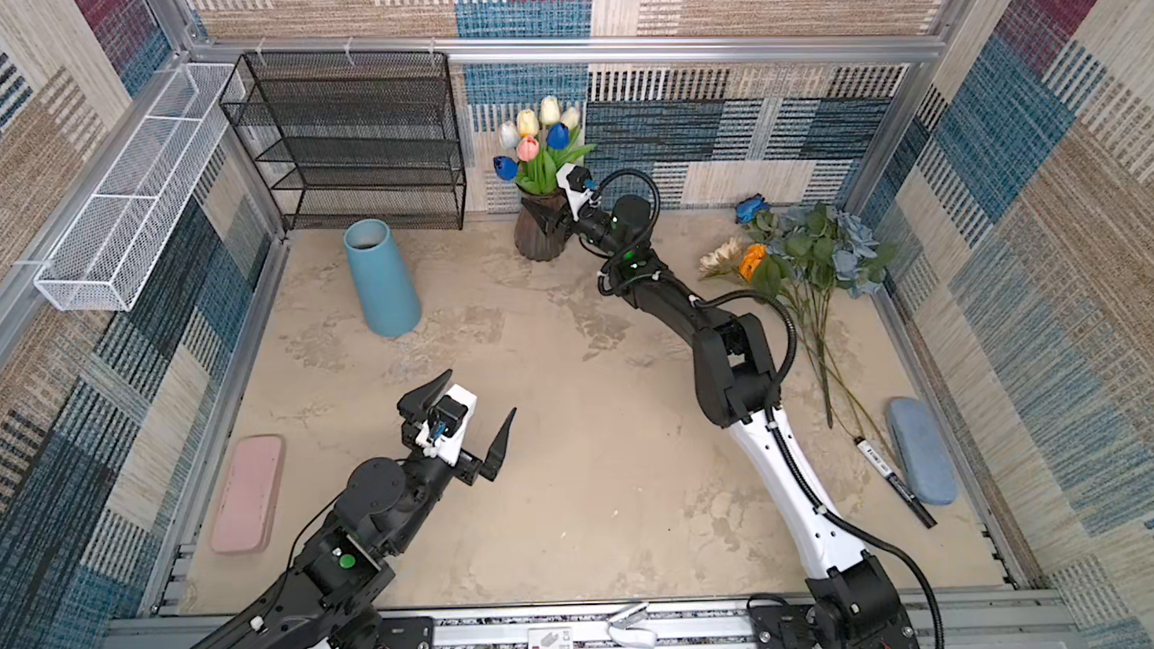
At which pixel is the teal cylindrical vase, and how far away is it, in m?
(385, 285), 0.966 m
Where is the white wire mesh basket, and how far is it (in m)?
(185, 124), 0.895 m
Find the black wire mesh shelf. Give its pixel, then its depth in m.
(337, 141), 1.130 m
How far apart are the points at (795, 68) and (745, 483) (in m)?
0.704
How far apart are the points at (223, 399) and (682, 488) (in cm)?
77.3
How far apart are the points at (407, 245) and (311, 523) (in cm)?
63.0
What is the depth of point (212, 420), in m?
1.003
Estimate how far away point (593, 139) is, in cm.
114.9
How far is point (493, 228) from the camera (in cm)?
122.3
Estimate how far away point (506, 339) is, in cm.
105.5
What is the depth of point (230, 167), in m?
1.103
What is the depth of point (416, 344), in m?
1.040
